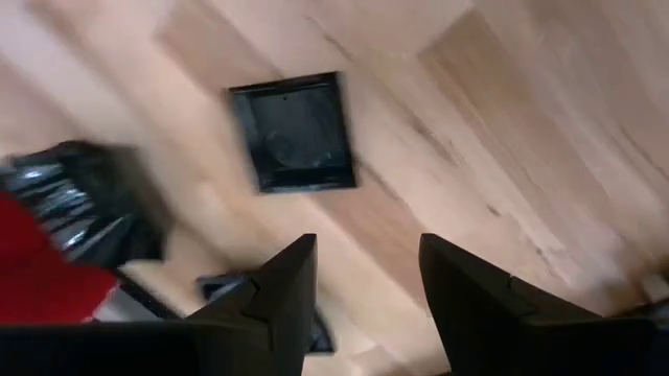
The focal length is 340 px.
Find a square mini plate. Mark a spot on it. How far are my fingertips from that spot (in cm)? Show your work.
Where the fingertips would meet: pixel (375, 246), depth ≈ 10.9 cm
Square mini plate: pixel (289, 110), depth ≈ 18.2 cm
Forward = object depth - fingertip depth = 18.2 - 10.9 = 7.3 cm
Right of the fingertips ≈ -3.9 cm
Down from the fingertips ≈ -6.1 cm
Total distance = √(forward² + right² + down²) = √(7.3² + (-3.9)² + (-6.1)²) = 10.3 cm
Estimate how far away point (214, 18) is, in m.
0.17
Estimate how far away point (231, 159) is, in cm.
20.8
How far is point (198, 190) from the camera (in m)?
0.23
